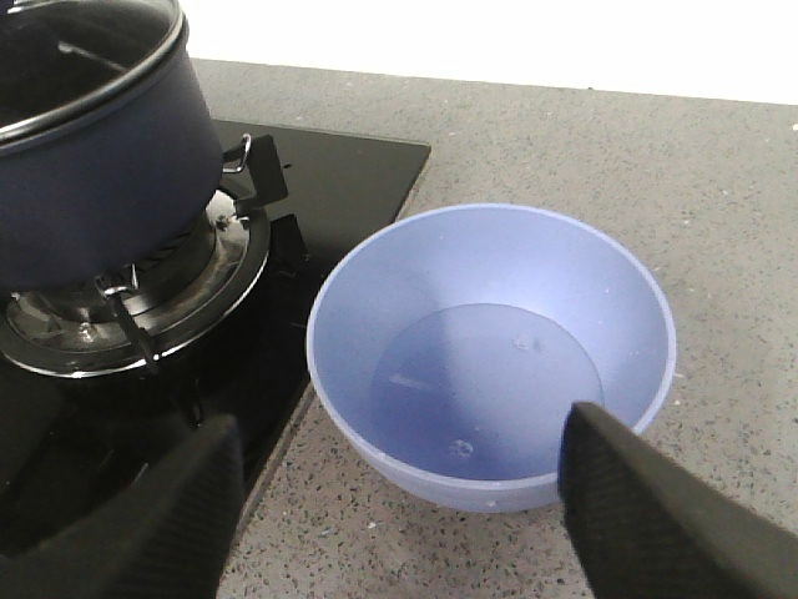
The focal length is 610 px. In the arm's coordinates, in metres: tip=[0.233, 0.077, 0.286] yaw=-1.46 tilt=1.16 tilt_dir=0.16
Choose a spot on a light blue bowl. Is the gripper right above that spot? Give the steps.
Light blue bowl: pixel (475, 318)
Where the gripper would land: below the picture
Gap right in the picture ≈ 0.024 m
Gap up in the picture ≈ 0.160 m
Picture right, in the arm's axes = (cos(yaw), sin(yaw)) = (cos(-1.46), sin(-1.46)) = (0.111, -0.994)
Picture up, in the arm's axes = (-sin(yaw), cos(yaw)) = (0.994, 0.111)
Move = gap right × picture right + gap up × picture up = 0.024 × (0.111, -0.994) + 0.160 × (0.994, 0.111) = (0.162, -0.006) m
Target = tip + move = (0.233, 0.077) + (0.162, -0.006) = (0.395, 0.071) m
Length of the move = √(0.162² + (-0.006)²) = 0.162 m
Lined up (within 0.02 m)? 0.162 ≥ 0.02, so no
